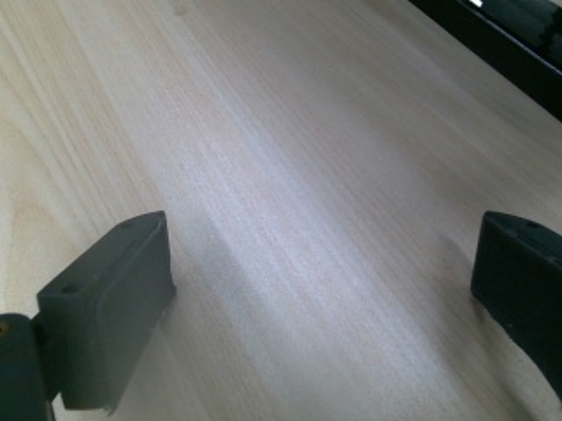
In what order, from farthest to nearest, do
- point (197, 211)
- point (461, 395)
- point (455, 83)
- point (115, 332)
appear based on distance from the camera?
point (455, 83), point (197, 211), point (461, 395), point (115, 332)

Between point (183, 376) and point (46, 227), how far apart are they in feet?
0.202

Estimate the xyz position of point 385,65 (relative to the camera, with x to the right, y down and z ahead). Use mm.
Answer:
(39, -54, 141)

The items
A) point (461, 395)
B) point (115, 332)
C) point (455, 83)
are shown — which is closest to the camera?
point (115, 332)

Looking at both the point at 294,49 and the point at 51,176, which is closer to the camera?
the point at 51,176

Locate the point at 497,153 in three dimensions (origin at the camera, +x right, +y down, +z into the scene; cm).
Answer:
(7.0, -1.8, 12.1)

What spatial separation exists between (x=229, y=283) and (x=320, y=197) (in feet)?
0.122

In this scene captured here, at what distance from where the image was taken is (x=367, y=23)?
0.502ft

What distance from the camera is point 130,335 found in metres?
0.071

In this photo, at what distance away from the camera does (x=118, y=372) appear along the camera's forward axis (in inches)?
2.59

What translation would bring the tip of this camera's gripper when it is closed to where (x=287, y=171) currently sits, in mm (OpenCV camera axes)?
(-9, -19, 8)

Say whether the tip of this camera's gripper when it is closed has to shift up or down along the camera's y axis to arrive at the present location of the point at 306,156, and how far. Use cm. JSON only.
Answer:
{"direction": "up", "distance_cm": 2.4}

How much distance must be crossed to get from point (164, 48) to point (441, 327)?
0.138 metres

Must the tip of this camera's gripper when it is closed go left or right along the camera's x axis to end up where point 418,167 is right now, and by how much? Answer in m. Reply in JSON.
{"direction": "right", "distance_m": 0.033}

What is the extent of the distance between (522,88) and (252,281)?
0.378 feet

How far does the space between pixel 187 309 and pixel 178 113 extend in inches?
2.73

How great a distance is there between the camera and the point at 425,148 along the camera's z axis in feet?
0.403

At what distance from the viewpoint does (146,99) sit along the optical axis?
0.450 feet

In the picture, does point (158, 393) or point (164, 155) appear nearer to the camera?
point (158, 393)

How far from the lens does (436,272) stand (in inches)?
4.05

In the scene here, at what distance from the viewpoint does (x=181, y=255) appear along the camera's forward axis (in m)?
0.108

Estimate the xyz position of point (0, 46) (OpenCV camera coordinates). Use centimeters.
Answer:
(-11.2, -6.6, 15.3)

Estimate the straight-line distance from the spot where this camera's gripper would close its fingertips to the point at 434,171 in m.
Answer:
0.042

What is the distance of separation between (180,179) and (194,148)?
0.042 feet

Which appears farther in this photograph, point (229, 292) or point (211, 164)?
point (211, 164)

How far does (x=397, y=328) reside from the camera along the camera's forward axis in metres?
0.096

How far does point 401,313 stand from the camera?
0.098 m
